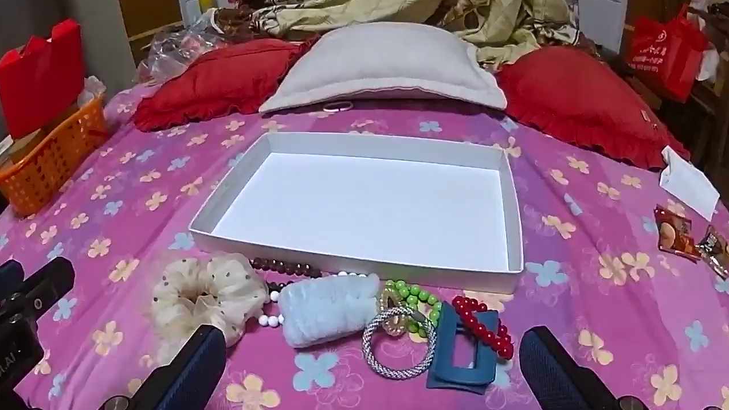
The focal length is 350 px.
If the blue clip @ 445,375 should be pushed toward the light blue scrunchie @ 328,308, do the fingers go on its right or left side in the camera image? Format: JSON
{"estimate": "right"}
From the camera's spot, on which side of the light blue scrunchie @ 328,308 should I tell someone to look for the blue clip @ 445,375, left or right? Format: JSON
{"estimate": "right"}
